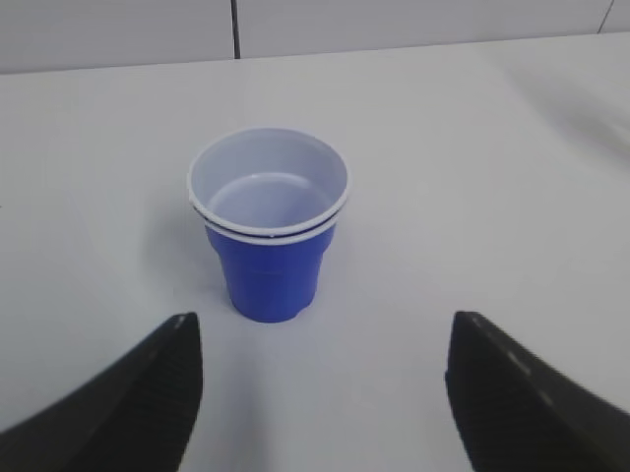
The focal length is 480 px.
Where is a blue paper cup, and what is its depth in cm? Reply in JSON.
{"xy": [270, 187], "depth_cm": 25.5}
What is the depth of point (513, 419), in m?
0.083
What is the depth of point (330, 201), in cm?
23.6
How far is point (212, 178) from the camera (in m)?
0.233
